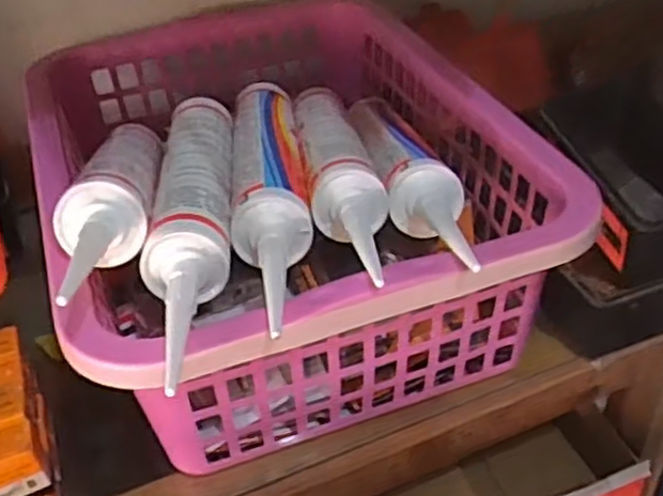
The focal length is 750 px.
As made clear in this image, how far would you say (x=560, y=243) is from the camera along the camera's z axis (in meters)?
0.417

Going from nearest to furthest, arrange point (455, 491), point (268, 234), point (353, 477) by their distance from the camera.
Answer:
1. point (268, 234)
2. point (353, 477)
3. point (455, 491)

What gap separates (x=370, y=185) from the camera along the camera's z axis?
1.510 ft

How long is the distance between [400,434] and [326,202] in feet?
0.532

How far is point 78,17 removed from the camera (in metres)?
0.671

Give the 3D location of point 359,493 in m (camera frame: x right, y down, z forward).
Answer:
(0.019, 0.161, 0.486)

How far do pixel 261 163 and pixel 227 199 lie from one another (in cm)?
3.2

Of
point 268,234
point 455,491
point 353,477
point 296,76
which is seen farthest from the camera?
point 296,76

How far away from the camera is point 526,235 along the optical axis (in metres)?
0.429

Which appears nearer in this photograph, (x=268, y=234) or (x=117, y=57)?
(x=268, y=234)

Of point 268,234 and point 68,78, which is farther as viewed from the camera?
point 68,78

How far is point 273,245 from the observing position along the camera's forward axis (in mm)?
417

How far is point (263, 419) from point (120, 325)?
0.123 meters

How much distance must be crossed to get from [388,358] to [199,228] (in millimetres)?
136

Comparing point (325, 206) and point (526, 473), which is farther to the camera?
point (526, 473)

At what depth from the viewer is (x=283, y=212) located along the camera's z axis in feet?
1.438

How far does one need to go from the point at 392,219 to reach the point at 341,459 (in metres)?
0.157

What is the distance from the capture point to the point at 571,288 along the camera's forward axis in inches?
19.58

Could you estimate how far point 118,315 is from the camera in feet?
1.642

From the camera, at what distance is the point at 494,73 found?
66.4 centimetres

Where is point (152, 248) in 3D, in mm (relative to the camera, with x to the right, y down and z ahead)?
(-98, 0, 411)

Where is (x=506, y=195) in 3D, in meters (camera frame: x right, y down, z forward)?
(0.121, -0.037, 0.522)

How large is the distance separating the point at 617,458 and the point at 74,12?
635 millimetres
